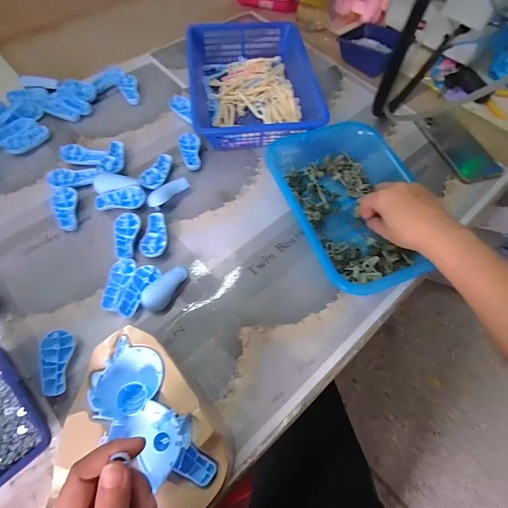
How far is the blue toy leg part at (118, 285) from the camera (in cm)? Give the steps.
Opposite edges: (129, 258), (106, 310)
True span ≈ 7.4 cm
Apparent span = sqrt((129 - 106)^2 + (310 - 258)^2) = 57 px
Focal length ≈ 310 px
Depth = focal length * true span / apparent span = 310 * 7.4 / 57 = 40.2 cm
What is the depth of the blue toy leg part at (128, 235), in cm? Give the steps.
Opposite edges: (127, 212), (127, 258)
True span ≈ 6.4 cm
Apparent span = 258 - 212 = 46 px
Depth = focal length * true span / apparent span = 310 * 6.4 / 46 = 43.1 cm
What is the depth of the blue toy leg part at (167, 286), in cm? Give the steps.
Opposite edges: (178, 267), (147, 310)
True span ≈ 6.8 cm
Apparent span = sqrt((178 - 147)^2 + (310 - 267)^2) = 53 px
Depth = focal length * true span / apparent span = 310 * 6.8 / 53 = 39.8 cm
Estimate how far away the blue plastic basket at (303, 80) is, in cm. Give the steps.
Opposite edges: (190, 100), (325, 100)
True span ≈ 24.2 cm
Apparent span = 325 - 190 = 135 px
Depth = focal length * true span / apparent span = 310 * 24.2 / 135 = 55.6 cm
